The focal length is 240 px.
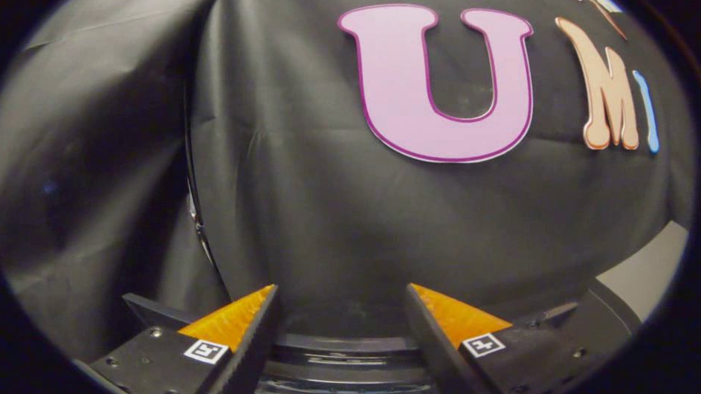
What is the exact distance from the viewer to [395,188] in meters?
0.347

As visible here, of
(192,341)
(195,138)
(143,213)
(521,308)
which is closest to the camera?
(192,341)

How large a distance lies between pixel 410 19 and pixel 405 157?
25.0 centimetres

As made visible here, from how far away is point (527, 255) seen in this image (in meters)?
0.337

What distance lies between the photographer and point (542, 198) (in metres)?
0.305

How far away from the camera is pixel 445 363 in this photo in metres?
0.067

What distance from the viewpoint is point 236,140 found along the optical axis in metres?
0.313

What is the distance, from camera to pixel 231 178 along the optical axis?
0.313 meters

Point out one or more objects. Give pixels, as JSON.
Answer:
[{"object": "washing machine", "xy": [340, 359]}]

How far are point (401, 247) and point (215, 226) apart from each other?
0.949 feet

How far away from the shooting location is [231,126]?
0.996ft

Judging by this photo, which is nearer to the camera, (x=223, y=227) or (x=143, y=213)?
(x=143, y=213)

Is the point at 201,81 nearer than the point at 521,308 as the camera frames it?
Yes

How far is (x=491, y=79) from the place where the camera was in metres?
0.271

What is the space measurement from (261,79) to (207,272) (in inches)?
14.66

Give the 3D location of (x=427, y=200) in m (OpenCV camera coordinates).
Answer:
(0.112, 0.006, 0.344)

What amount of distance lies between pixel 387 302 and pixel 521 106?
433 mm

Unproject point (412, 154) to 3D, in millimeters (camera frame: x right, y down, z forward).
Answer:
(88, -67, 329)
